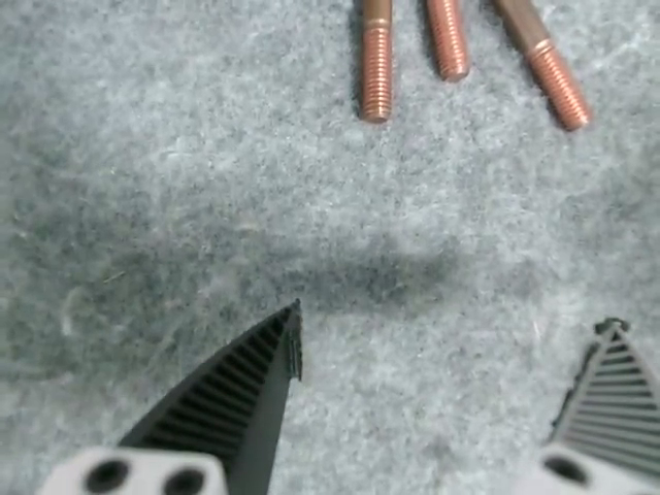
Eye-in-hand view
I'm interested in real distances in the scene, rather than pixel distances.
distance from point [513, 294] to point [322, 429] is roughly 2.9 in
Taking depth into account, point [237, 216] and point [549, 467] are 4.2 in apart.
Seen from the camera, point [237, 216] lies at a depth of 5.7 in.
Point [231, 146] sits 5.8 in from the camera.
